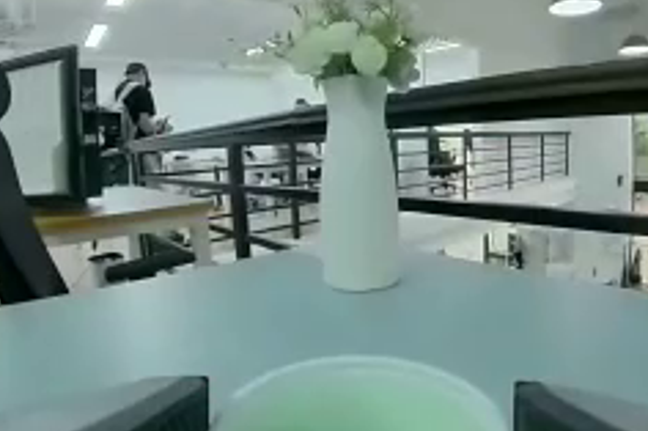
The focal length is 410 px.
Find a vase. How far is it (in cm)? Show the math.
Position in the image: (358, 188)
Edge pixels: (322, 182), (394, 182)
Size in pixels = 394 - 322 = 72 px
Actual size ~ 8.1 cm
Distance = focal length * actual size / size in pixels = 410 * 8.1 / 72 = 46.1 cm
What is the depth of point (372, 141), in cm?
45.9
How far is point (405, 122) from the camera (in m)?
0.848
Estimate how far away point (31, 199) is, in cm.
103.7
